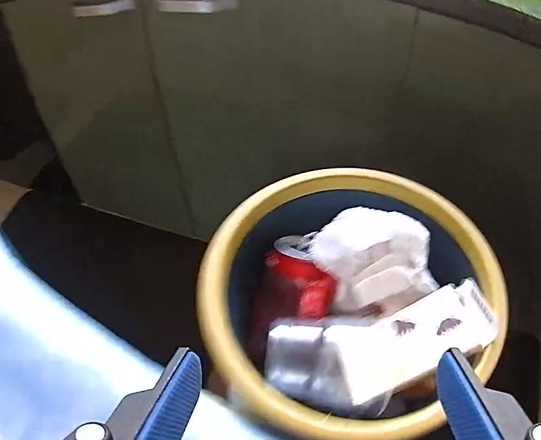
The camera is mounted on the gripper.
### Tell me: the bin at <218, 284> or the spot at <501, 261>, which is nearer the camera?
the bin at <218, 284>

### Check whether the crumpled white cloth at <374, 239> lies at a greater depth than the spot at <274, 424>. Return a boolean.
true

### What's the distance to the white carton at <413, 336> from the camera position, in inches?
around 10.2 in

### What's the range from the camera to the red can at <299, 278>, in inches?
around 12.3 in

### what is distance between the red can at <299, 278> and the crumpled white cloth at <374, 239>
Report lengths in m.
around 0.066 m

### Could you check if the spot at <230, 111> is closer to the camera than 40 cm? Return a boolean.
false

